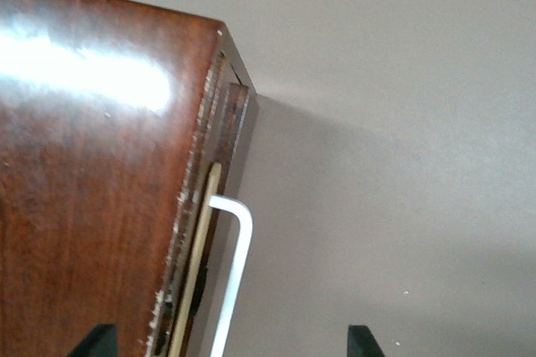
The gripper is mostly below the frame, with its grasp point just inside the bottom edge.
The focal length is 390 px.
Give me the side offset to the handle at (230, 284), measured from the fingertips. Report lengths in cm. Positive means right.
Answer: -0.7
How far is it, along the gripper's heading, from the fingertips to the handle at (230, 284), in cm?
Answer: 9.2
